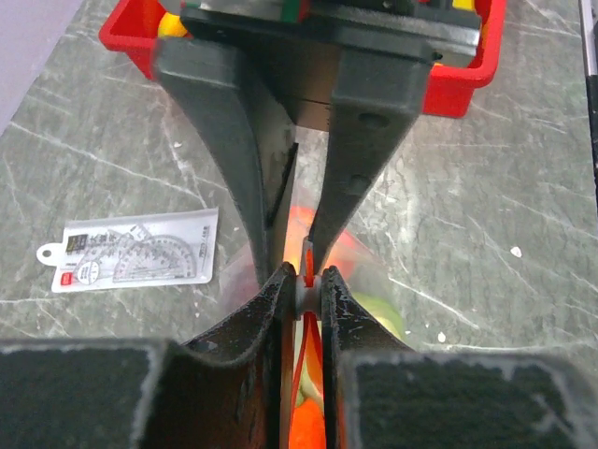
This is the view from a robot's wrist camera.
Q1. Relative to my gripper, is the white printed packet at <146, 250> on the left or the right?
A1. Left.

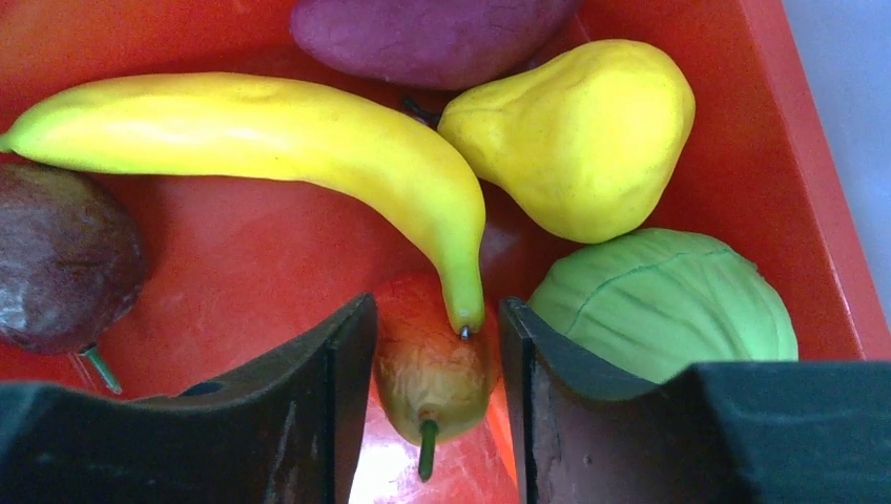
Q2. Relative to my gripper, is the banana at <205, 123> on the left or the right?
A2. Left.

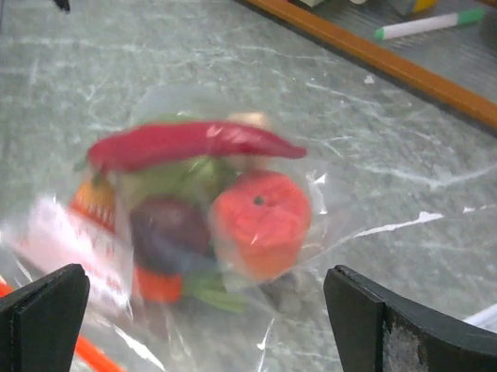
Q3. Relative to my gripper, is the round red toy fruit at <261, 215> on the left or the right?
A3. Right.

